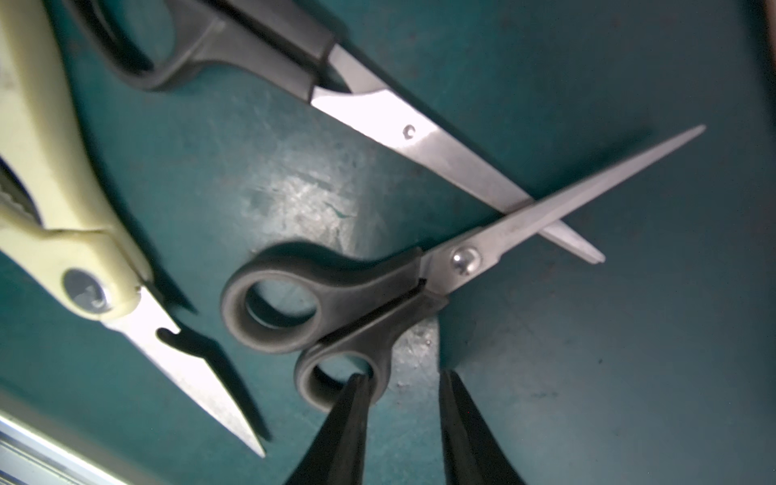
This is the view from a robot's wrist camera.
the small black-handled scissors seen at x=337, y=301 left-right relation to gripper - Left.
fingertip approach distance the small black-handled scissors seen at x=337, y=301 - 0.6 cm.
Vertical end effector aim correction toward the small black-handled scissors seen at x=337, y=301 (wrist cam) - Up.
